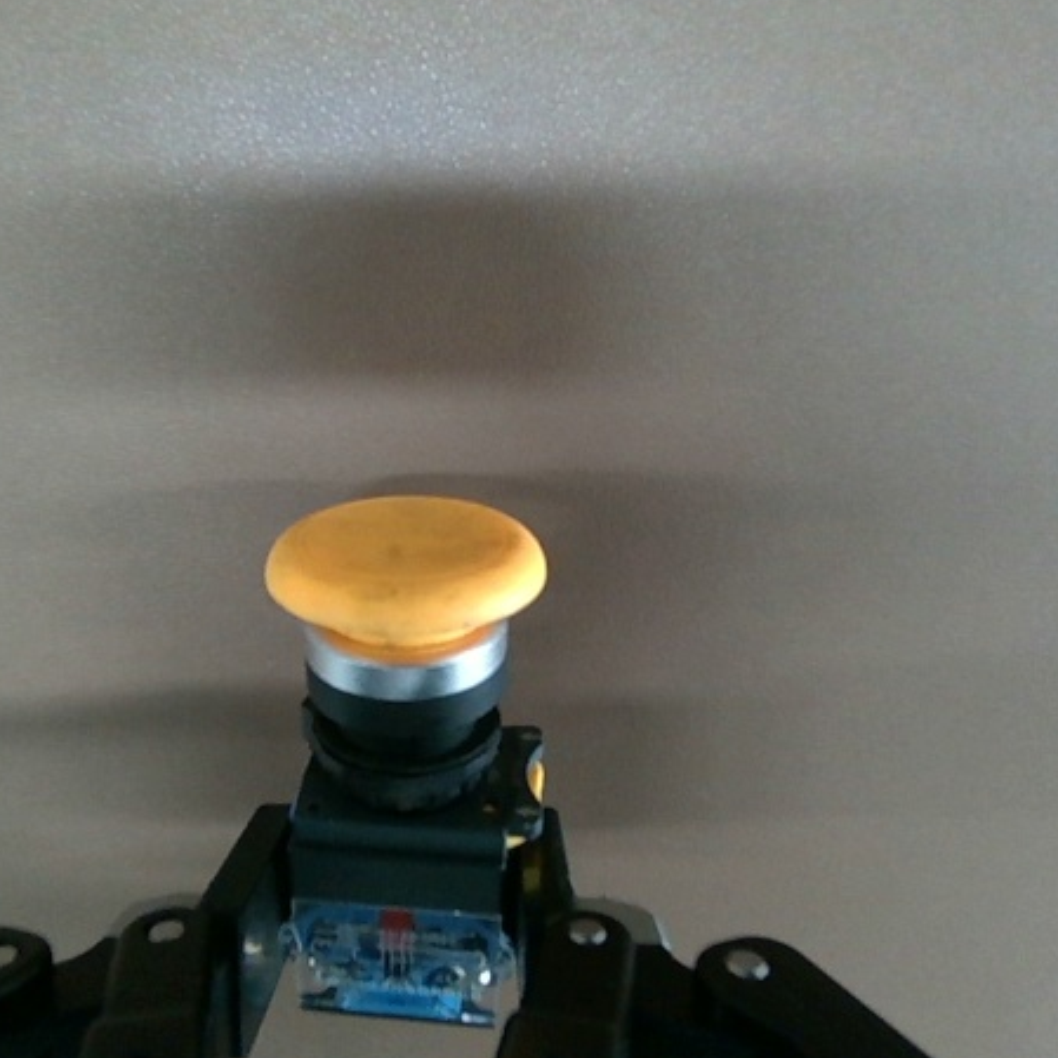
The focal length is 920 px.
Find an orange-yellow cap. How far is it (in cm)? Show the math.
Location: (404, 576)
Edge pixels: (267, 577), (545, 577)
Span in the image = 545 − 267 = 278 px
Actual span ≈ 3.9 cm
Distance from the camera = focal length × actual span / span in the image = 920 × 3.9 / 278 = 12.9 cm
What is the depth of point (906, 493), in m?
0.162
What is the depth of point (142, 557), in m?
0.165
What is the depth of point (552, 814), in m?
0.151
